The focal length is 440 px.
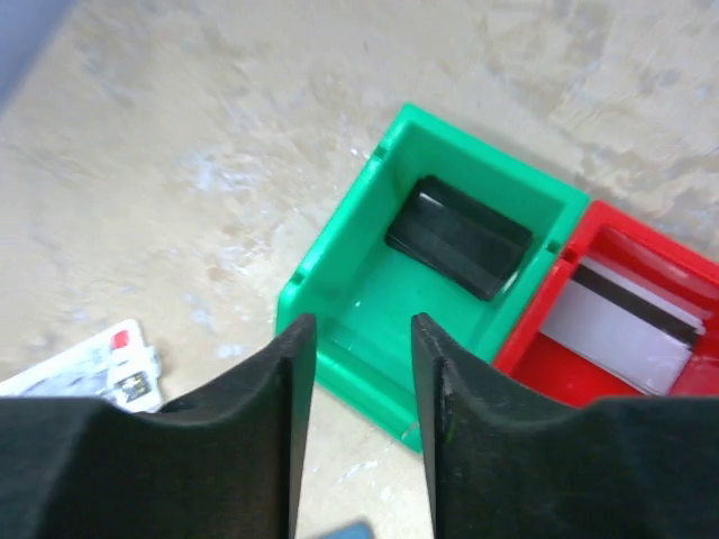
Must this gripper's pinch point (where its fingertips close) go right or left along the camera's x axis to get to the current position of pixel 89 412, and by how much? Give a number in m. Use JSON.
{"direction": "left", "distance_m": 0.021}

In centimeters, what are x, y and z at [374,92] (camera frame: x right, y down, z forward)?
(0.6, -14.7, 35.4)

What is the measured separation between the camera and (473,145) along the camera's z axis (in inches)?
9.98

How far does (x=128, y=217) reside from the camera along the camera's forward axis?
37.5 cm

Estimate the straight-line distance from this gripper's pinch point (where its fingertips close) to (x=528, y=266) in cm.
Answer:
13.0

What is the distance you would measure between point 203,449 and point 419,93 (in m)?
0.34

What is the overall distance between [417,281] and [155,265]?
0.22 metres

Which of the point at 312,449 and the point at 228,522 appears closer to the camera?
the point at 228,522

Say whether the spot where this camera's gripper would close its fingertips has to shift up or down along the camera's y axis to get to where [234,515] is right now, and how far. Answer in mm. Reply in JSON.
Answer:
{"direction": "down", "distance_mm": 20}

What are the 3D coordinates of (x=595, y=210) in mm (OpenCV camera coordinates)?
(123, -35, 236)

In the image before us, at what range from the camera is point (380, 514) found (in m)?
0.31

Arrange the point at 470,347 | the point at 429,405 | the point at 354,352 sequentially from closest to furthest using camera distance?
the point at 429,405 → the point at 470,347 → the point at 354,352

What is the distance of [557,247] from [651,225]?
11.8 centimetres

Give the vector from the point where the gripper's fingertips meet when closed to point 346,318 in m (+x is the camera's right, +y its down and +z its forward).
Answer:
(-0.014, 0.016, 0.181)

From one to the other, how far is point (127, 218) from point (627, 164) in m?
0.40

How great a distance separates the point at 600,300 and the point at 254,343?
9.84 inches

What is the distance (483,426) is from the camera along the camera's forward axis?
2.28 inches

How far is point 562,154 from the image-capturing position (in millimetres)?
322

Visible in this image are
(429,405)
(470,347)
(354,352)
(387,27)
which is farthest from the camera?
(387,27)

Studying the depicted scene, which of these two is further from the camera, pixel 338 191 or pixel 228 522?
pixel 338 191

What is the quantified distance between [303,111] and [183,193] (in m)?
0.12

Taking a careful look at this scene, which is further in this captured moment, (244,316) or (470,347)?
(244,316)

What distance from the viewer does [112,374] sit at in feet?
1.15

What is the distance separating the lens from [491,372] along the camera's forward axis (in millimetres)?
93

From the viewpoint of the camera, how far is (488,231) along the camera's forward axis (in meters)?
0.31

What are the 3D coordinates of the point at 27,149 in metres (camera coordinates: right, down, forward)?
(-0.314, -0.116, 0.403)

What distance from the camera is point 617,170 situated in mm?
314
